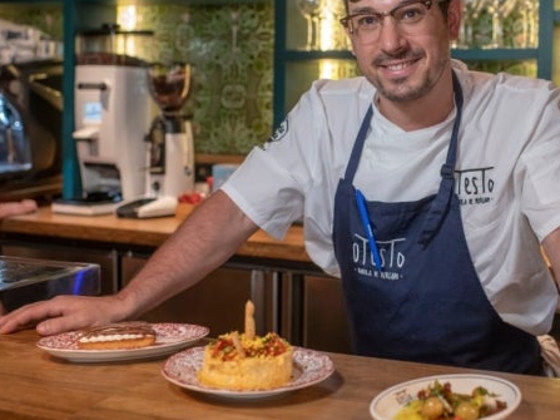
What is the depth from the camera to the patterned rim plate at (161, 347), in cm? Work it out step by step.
Edge pixels: (41, 350), (208, 334)
Physical size across the view ~ 28.6 cm
Apparent size = sqrt((208 - 41)**2 + (350 - 334)**2) = 168 px
Focal length ~ 1030 px
Depth = focal length * physical size / apparent size = 1030 * 28.6 / 168 = 175.3 cm
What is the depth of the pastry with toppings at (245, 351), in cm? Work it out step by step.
Edge pixels: (199, 370), (293, 369)
Physical size across the view ~ 13.9 cm
Apparent size = sqrt((293 - 199)**2 + (370 - 369)**2) = 94 px
Depth = focal length * physical size / apparent size = 1030 * 13.9 / 94 = 152.3 cm
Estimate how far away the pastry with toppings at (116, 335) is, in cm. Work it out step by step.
Edge pixels: (76, 340), (155, 333)
Physical size across the view ~ 13.7 cm
Apparent size = sqrt((155 - 76)**2 + (340 - 333)**2) = 79 px
Depth = focal length * physical size / apparent size = 1030 * 13.7 / 79 = 178.6 cm
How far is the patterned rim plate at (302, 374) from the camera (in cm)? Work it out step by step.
Edge pixels: (161, 371), (334, 373)
Physical size across the view ~ 26.7 cm
Apparent size = sqrt((334 - 161)**2 + (373 - 371)**2) = 173 px
Depth = focal length * physical size / apparent size = 1030 * 26.7 / 173 = 159.0 cm
